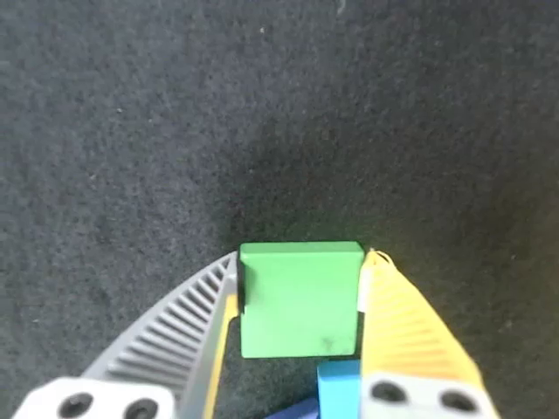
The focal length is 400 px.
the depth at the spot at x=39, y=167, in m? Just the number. 0.107
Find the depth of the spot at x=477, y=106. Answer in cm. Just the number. 9.9
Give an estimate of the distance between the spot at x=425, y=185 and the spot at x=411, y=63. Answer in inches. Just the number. 1.2
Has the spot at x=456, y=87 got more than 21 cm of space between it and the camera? No
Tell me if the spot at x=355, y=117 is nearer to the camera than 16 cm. Yes
